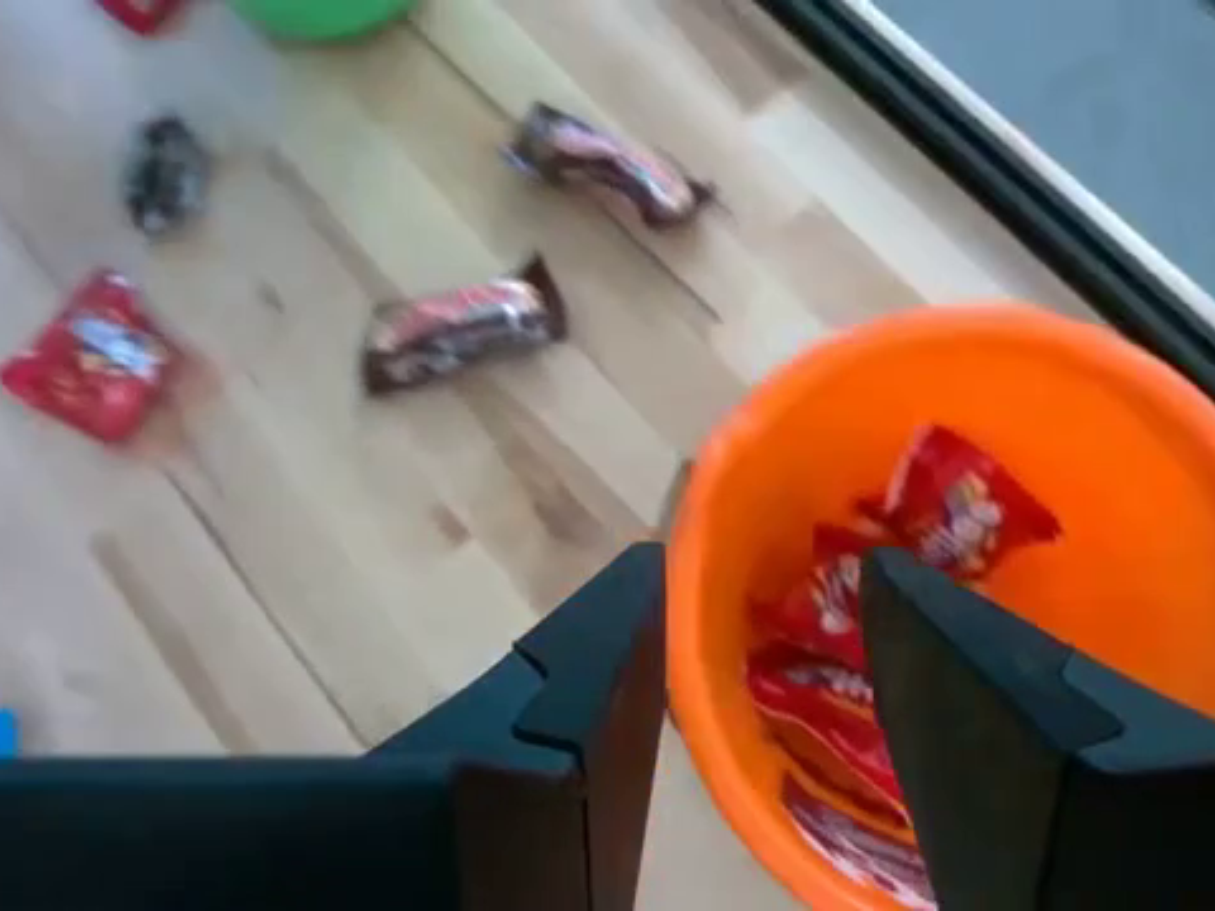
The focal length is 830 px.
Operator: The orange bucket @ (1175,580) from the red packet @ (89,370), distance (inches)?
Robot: Best guess: 17 in.
